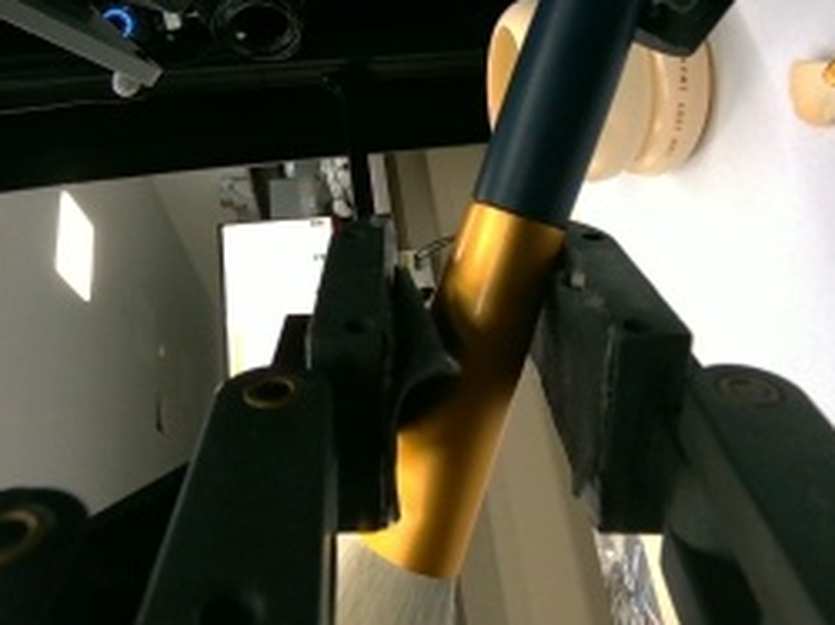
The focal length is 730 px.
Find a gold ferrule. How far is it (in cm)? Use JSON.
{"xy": [509, 245], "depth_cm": 9.1}
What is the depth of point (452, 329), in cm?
9.4
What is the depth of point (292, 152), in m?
1.308
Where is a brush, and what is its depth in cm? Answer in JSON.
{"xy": [399, 569], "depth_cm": 9.4}
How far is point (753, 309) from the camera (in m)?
0.354
